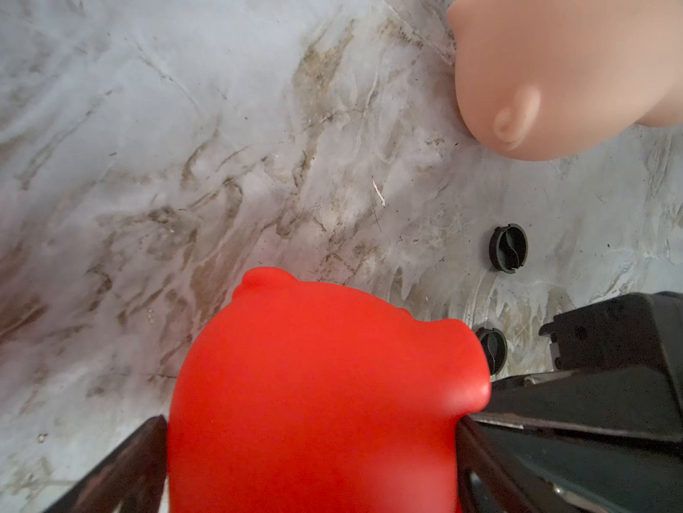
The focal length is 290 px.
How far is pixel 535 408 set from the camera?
10.3cm

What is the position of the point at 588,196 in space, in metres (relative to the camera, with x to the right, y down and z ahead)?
(0.225, -0.051, 0.294)

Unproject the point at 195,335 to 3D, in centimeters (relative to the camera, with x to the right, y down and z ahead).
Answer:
(-7.4, 3.8, 13.8)

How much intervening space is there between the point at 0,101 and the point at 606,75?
0.842ft

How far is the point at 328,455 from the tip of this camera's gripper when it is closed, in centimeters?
2.3

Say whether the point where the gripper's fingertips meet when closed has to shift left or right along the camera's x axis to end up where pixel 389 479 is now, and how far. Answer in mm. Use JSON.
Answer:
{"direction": "right", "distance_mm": 22}

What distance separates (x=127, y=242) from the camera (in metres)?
0.123

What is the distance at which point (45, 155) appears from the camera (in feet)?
0.359

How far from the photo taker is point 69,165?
0.372ft

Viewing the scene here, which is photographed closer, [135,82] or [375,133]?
[135,82]

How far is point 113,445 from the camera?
0.398ft

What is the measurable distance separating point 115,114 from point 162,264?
0.066 metres

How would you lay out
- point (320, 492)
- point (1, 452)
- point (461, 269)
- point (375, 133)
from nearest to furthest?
point (320, 492)
point (1, 452)
point (375, 133)
point (461, 269)

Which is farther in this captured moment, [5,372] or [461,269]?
[461,269]

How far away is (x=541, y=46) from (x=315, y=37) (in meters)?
0.110

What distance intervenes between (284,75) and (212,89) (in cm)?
4.0

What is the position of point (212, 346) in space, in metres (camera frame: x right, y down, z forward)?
(-0.038, 0.025, 0.079)

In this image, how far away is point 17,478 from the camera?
10.5cm

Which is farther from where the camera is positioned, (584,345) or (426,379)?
(584,345)

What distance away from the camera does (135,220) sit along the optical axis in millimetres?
125

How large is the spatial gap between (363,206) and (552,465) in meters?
0.135

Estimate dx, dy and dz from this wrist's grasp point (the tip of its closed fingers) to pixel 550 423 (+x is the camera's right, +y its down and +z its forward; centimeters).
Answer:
(7.8, -0.3, 0.7)

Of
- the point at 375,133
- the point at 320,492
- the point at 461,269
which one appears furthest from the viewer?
the point at 461,269

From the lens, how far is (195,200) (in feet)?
0.450

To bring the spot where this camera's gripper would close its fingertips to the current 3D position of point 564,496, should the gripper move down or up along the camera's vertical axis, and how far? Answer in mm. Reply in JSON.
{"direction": "down", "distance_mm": 17}

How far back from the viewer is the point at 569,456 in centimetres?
9.7

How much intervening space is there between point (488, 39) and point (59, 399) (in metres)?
0.263
